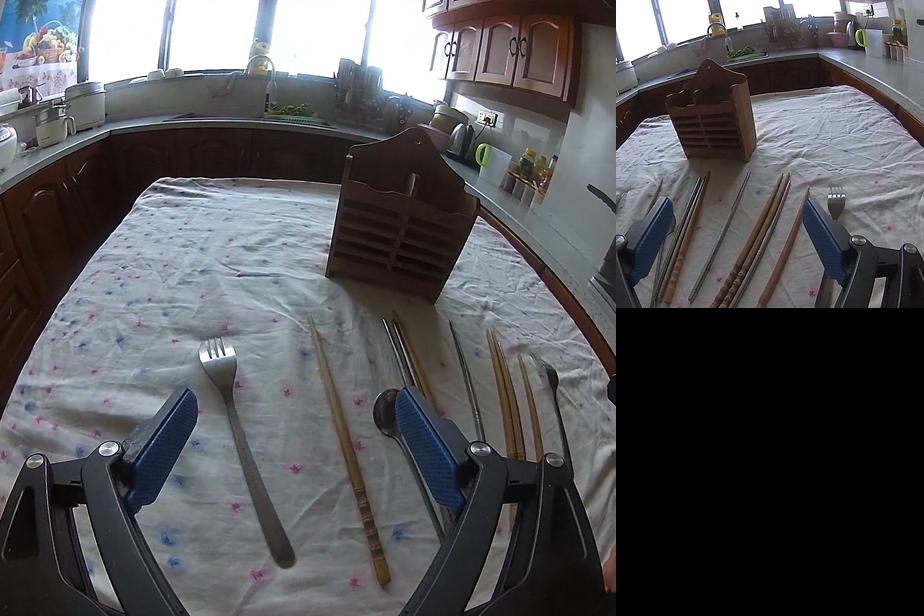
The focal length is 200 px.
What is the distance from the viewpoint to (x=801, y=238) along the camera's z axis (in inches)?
8.58

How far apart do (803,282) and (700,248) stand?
0.425ft

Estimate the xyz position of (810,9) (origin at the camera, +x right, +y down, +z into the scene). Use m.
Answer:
(0.474, -1.424, 1.609)

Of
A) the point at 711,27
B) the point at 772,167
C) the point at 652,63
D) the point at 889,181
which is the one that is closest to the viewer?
the point at 889,181

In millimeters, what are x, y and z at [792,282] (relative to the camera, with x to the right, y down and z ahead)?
(28, 130, 172)

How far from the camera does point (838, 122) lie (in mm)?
441

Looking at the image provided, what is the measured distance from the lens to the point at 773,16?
1.378 m

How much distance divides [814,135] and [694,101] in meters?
0.246

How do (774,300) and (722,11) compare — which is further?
(722,11)

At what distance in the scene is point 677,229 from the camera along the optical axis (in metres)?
0.238

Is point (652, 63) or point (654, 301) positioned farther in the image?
point (652, 63)

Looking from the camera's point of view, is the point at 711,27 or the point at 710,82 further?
the point at 711,27

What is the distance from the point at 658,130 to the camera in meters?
0.567

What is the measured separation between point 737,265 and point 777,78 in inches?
51.00

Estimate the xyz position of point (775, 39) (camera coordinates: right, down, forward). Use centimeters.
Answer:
(7.5, -95.9, 149.1)

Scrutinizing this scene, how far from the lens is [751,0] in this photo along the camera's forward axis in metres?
1.569

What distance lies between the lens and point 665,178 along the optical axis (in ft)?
1.124

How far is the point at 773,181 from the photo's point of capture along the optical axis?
310mm

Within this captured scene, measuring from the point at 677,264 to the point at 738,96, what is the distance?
262 millimetres

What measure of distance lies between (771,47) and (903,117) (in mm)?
1452

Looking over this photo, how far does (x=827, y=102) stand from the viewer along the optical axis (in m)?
0.549

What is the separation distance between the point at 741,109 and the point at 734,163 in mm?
101

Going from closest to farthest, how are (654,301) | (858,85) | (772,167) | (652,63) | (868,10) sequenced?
(654,301) → (772,167) → (858,85) → (868,10) → (652,63)
